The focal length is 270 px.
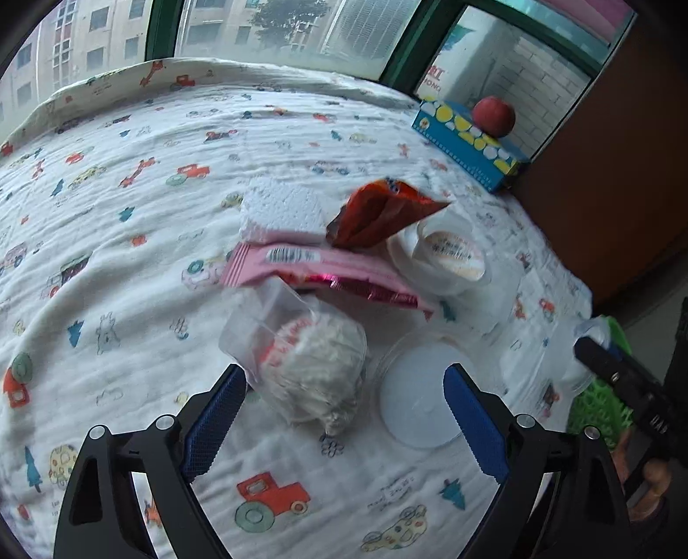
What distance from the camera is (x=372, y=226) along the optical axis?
0.609ft

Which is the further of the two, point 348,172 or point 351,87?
point 351,87

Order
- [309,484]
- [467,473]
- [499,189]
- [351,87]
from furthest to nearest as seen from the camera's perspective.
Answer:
1. [351,87]
2. [499,189]
3. [467,473]
4. [309,484]

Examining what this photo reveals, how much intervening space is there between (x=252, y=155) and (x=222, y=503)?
1.016 ft

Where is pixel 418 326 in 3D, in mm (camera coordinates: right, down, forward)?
(59, 37, 208)

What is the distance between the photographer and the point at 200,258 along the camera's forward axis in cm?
17.7

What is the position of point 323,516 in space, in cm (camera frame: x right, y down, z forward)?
(-1.1, 13.5, 11.0)

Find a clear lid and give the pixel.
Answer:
(419,397)

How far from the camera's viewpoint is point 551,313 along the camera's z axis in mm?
290

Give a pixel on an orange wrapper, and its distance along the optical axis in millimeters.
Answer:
[378, 215], 174 millimeters

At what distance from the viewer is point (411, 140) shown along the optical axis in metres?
0.45

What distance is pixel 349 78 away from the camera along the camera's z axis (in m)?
0.52

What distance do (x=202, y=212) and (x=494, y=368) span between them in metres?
0.29

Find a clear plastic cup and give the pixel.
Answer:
(308, 360)

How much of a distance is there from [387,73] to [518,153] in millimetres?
443

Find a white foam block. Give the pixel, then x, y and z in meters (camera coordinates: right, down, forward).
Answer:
(280, 211), at (-0.047, -0.051, 0.192)

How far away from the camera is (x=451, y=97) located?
2.527 ft

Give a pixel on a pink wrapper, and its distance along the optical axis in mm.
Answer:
(308, 268), 151 mm

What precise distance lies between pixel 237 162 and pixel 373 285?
20.7 cm

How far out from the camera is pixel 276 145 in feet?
0.95

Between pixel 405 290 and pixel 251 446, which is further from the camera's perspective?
pixel 405 290

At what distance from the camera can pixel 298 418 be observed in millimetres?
131
